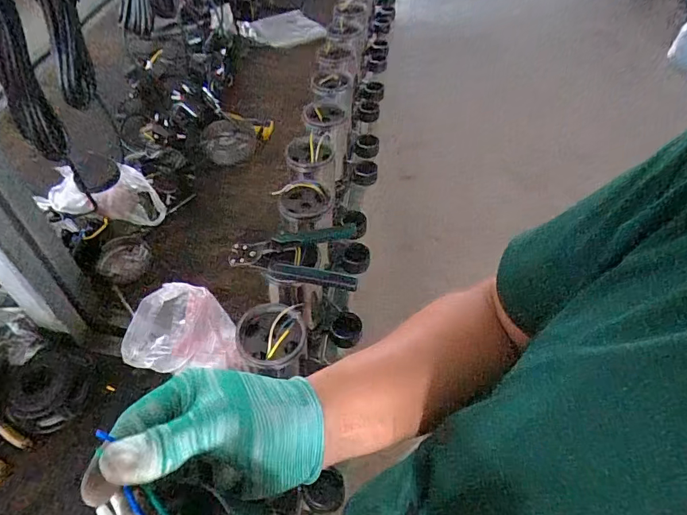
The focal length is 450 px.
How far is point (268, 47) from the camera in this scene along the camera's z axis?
1392 millimetres

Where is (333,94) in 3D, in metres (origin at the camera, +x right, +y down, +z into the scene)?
(-0.023, -0.332, 0.909)

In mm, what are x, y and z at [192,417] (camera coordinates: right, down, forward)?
(-92, 97, 264)

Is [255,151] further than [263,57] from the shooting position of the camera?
No

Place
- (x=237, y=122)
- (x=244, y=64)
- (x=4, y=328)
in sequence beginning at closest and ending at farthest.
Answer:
(x=4, y=328)
(x=237, y=122)
(x=244, y=64)

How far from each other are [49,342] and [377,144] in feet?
2.620

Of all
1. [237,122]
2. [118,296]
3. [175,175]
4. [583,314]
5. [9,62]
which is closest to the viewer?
[583,314]

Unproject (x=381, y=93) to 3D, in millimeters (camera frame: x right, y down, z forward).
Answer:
(98, -446, 1227)

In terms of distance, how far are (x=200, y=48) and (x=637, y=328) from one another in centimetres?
115.2

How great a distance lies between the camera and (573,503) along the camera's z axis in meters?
0.219

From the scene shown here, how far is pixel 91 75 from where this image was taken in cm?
63.1

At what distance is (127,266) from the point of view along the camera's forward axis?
2.699 ft

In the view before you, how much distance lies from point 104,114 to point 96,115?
54 millimetres

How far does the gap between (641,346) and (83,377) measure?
2.374ft

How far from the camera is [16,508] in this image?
22.44 inches

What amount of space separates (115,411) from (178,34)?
34.47 inches

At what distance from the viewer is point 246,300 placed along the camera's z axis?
86.5cm

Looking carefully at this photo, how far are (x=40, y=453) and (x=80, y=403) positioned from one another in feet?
0.272

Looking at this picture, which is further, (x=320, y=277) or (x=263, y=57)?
(x=263, y=57)

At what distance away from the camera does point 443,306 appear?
42.7 centimetres

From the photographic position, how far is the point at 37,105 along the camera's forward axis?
20.86 inches

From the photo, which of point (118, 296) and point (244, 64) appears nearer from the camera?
point (118, 296)

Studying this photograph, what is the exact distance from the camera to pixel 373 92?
3.903ft
